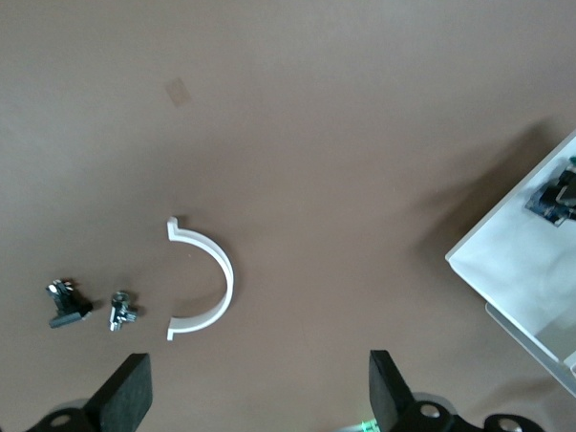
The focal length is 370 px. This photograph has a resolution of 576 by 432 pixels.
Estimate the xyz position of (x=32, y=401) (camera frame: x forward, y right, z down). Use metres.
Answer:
(0.606, -0.427, 0.310)

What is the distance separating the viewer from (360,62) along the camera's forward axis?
0.460m

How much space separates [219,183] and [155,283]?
7.21 inches

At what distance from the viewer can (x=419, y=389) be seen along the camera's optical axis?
653 mm

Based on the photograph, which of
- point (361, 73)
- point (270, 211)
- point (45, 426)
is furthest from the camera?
point (270, 211)

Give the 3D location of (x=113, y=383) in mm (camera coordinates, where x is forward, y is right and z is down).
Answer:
(123, -59, 57)

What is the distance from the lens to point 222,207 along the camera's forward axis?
513mm

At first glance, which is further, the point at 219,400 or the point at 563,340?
the point at 219,400

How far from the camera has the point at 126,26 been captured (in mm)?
428

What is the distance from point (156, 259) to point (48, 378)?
29.0 cm

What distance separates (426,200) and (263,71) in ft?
0.939

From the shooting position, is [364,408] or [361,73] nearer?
[361,73]

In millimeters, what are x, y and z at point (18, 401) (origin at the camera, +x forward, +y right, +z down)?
(603, -446, 308)

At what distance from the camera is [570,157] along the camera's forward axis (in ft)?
1.473

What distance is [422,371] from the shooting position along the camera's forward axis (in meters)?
0.639

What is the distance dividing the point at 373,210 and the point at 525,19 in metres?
0.298

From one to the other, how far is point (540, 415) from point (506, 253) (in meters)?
0.388

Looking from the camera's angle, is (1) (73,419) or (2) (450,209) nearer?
(1) (73,419)

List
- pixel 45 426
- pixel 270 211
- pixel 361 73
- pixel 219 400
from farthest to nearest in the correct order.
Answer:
pixel 219 400 → pixel 270 211 → pixel 361 73 → pixel 45 426

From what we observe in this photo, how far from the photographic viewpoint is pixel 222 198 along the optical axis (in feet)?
1.667

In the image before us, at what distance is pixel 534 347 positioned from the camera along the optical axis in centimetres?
50.9

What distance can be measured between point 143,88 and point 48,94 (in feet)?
0.380

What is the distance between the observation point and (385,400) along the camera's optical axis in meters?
0.123
